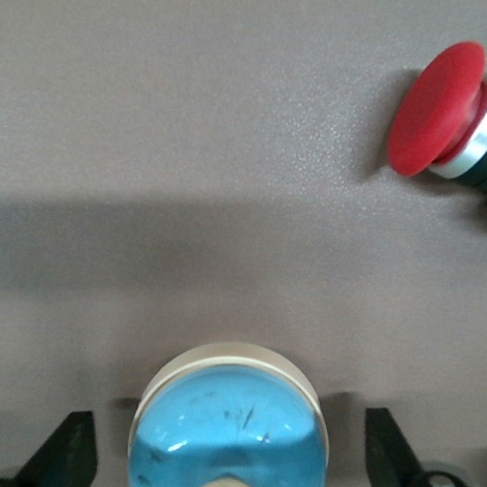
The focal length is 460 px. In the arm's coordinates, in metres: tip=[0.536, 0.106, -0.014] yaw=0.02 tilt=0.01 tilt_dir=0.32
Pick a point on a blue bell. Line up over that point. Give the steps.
Blue bell: pixel (230, 437)
Going straight down, the gripper lands at: (229, 418)
Offset right in the image ≈ 0.002 m
Offset up in the image ≈ 0.014 m (measured parallel to the ground, though from here the point appears below the landing spot)
Image right, in the arm's axes = (cos(yaw), sin(yaw)) = (cos(0.02), sin(0.02)) = (1.000, 0.020)
Image up, in the arm's axes = (-sin(yaw), cos(yaw)) = (-0.020, 1.000)
Move = offset right × image right + offset up × image up = 0.002 × (1.000, 0.020) + 0.014 × (-0.020, 1.000) = (0.002, 0.014) m
New position = tip + move = (0.536, 0.106) + (0.002, 0.014) = (0.538, 0.120) m
Distance to move = √(0.002² + 0.014²) = 0.014 m
Lined up before moving (within 0.02 m)? 0.014 < 0.02, so yes
